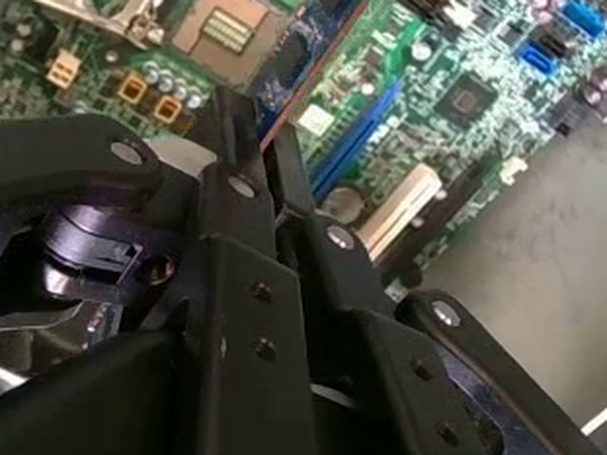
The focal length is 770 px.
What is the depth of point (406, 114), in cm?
35.7
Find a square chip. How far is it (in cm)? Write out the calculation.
Position in the image: (467, 100)
Edges: (451, 121), (481, 83)
Apparent size = √((481 − 451)² + (121 − 83)²) = 48 px
Real size ≈ 2.2 cm
Depth = focal length × real size ÷ apparent size = 770 × 2.2 ÷ 48 = 35.3 cm
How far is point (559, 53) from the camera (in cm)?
33.4
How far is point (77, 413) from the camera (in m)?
0.07
